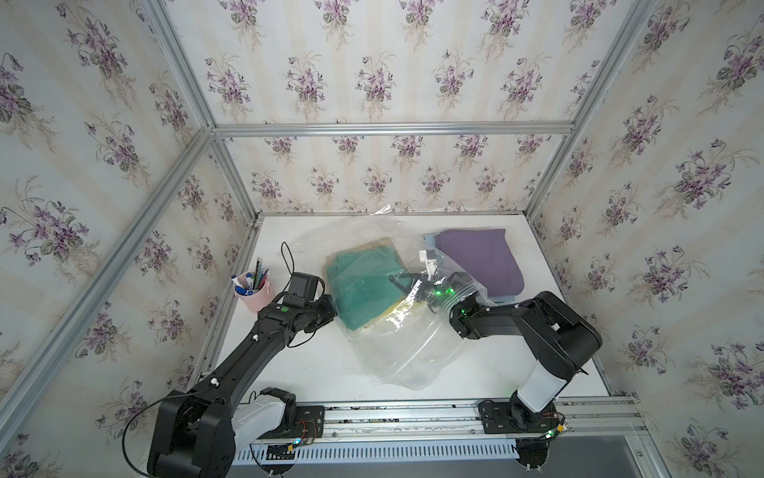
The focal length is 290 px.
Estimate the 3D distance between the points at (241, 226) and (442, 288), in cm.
87.7
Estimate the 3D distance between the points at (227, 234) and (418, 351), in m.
0.85
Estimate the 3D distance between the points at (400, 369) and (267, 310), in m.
0.32
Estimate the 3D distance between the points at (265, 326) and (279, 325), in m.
0.03
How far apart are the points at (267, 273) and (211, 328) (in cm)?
30.7
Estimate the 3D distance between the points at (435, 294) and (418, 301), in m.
0.05
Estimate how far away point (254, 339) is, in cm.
51.8
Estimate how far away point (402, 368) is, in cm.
65.8
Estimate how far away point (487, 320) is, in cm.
63.6
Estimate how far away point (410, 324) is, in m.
0.72
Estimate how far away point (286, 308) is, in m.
0.60
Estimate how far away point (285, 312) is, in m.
0.59
